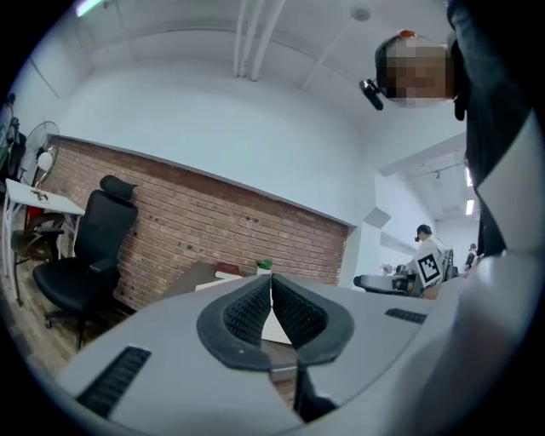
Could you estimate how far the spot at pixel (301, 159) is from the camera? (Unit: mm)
approx. 1172 mm
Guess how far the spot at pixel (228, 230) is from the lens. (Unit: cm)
approx. 102.1 cm
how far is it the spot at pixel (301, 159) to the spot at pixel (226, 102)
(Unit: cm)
approx. 97.8 cm
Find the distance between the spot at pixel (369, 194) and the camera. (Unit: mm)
approx. 1212 mm
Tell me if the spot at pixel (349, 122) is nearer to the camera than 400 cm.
yes
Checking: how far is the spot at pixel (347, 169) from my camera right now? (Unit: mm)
approx. 1364 mm
